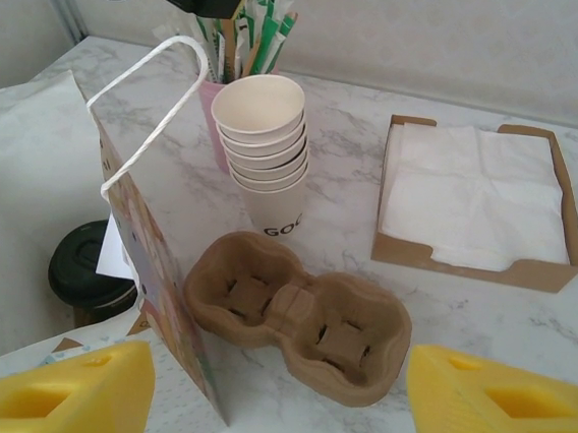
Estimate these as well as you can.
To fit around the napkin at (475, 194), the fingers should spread 19.7 cm.
